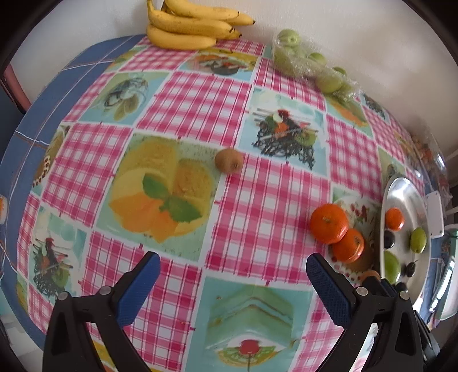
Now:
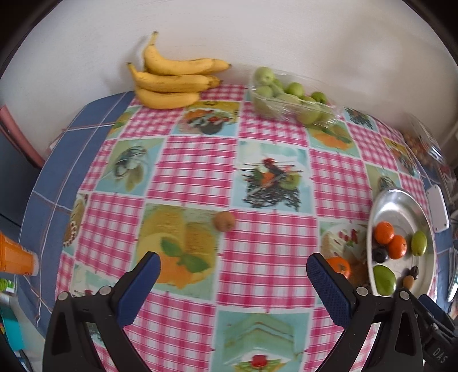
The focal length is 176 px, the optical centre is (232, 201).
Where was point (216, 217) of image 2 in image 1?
[218, 155]
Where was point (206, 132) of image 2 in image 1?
[218, 73]
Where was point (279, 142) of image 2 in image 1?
[296, 98]
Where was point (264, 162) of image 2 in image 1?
[279, 112]
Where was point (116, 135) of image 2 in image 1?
[115, 69]
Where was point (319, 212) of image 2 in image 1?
[333, 177]
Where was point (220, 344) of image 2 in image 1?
[203, 322]
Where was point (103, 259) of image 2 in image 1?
[70, 198]
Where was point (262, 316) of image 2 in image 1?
[260, 289]
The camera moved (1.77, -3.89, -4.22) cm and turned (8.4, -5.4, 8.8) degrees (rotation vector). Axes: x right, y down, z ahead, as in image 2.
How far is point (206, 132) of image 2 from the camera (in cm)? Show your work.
Match in image 1: (218, 73)
Lens distortion: too large to triangulate
Estimated depth ≈ 28.7 cm
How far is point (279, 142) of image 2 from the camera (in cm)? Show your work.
Match in image 1: (296, 98)
Lens distortion: too large to triangulate
Estimated depth ≈ 27.7 cm
